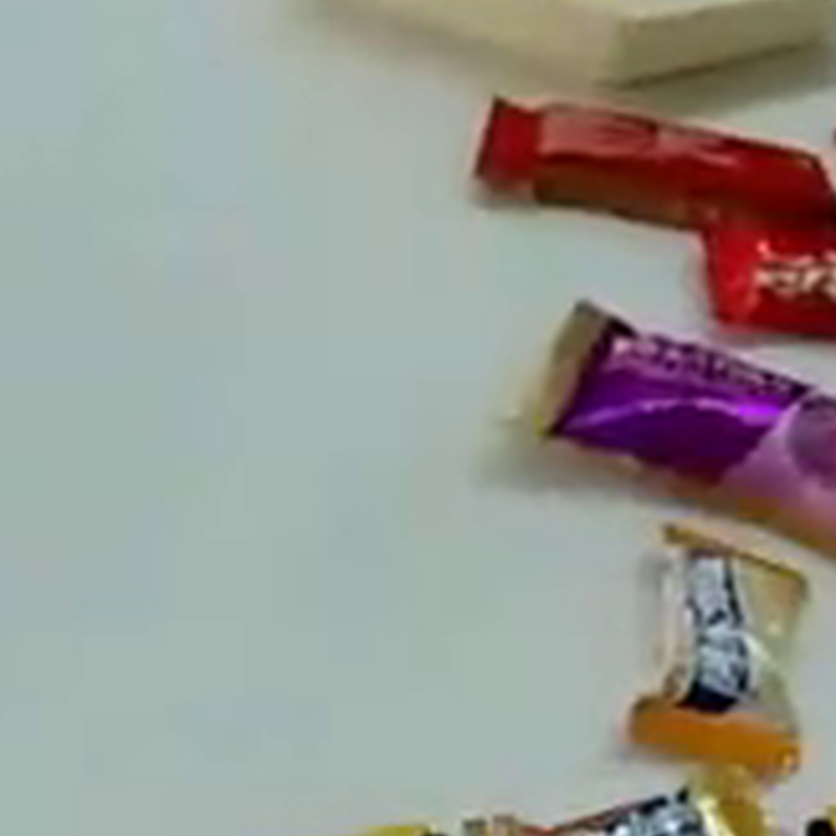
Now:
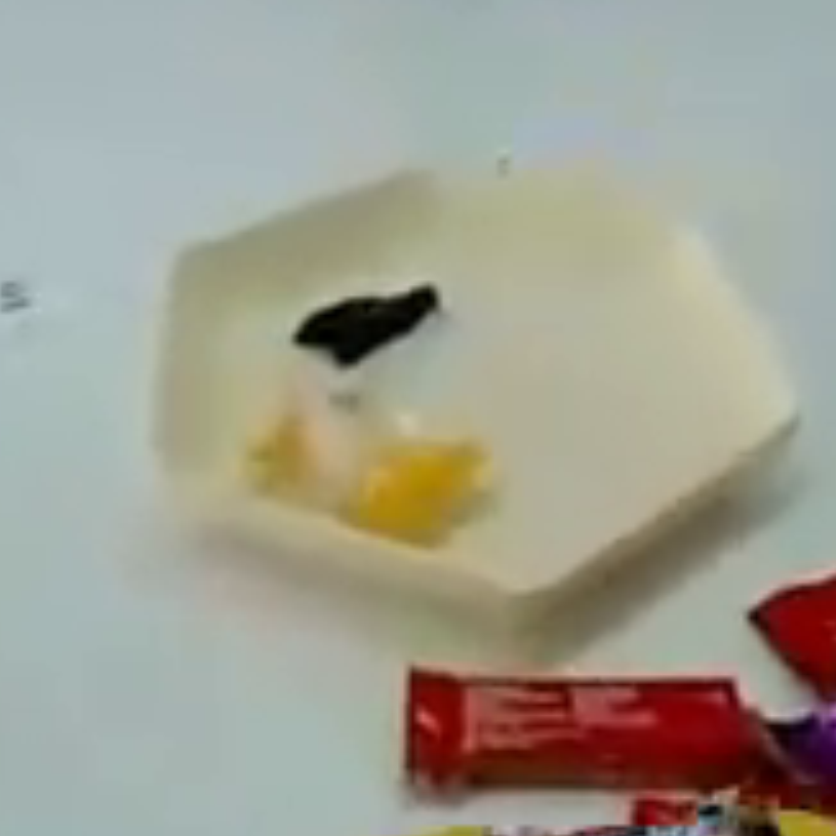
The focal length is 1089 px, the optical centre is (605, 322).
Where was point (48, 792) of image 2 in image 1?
[97, 161]
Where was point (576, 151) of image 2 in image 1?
out of view
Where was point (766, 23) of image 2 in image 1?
out of view
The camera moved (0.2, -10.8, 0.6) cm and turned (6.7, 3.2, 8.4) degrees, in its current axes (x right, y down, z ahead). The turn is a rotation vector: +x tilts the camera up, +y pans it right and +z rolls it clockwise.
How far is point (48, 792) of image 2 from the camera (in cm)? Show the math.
Same point in image 1: (97, 161)
Lens distortion: too large to triangulate
Depth ≈ 22.6 cm
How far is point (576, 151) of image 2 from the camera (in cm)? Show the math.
Same point in image 1: out of view, so can't triangulate
Depth ≈ 53.3 cm
